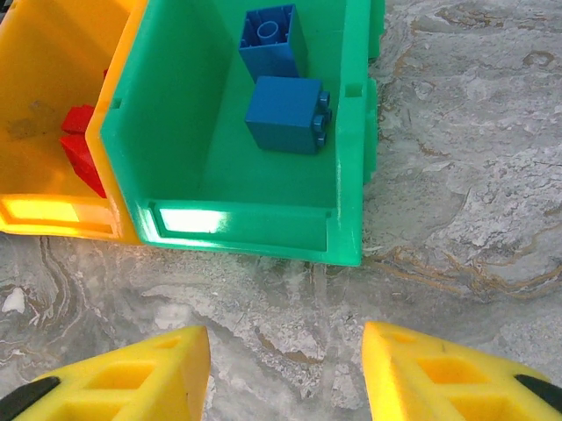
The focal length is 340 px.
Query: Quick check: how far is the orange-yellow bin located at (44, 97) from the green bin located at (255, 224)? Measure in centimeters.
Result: About 20.0 cm, straight-line.
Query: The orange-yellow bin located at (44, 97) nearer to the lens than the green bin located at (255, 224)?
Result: No.
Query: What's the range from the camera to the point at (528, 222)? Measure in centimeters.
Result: Around 16.7 cm.
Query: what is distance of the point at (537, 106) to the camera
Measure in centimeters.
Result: The camera is 18.5 cm from the point at (537, 106).
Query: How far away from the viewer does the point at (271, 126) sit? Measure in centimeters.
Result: Roughly 19.3 cm from the viewpoint.
